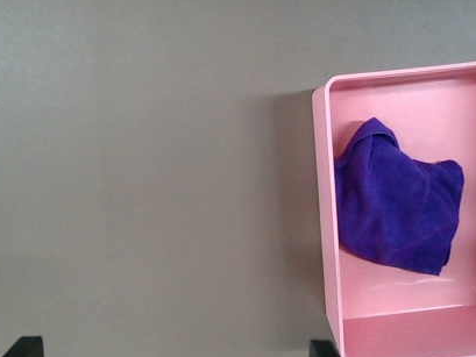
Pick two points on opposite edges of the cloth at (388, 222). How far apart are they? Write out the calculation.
Real size ≈ 13.6 cm
Endpoints: (377, 262), (407, 155)
Apparent size = sqrt((407 - 377)^2 + (262 - 155)^2) = 111 px
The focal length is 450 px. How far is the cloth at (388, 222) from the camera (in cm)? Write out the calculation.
Depth = focal length * real size / apparent size = 450 * 13.6 / 111 = 55.1 cm
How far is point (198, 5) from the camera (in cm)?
52.4
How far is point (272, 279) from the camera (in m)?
0.585
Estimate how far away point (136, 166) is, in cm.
55.8
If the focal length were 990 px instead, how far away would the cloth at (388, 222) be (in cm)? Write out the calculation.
Depth = focal length * real size / apparent size = 990 * 13.6 / 111 = 121.3 cm
